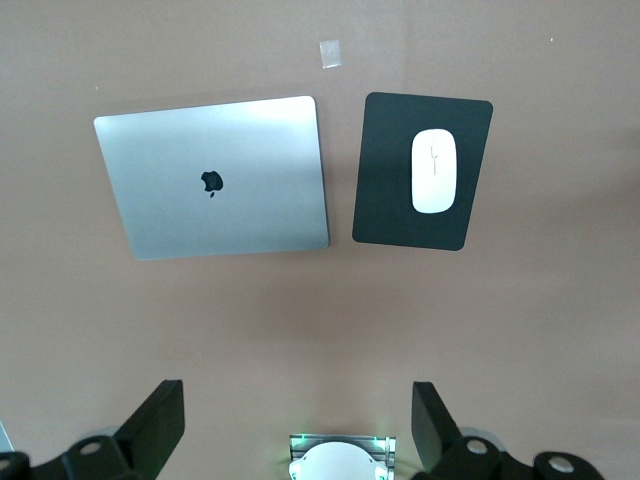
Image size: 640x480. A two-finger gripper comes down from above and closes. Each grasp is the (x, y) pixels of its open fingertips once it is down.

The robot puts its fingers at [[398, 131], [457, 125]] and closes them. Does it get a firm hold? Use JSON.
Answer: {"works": false, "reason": "slips"}

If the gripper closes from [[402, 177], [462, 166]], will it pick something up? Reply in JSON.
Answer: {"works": true}

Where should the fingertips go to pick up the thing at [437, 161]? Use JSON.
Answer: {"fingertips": [[403, 173], [461, 169]]}

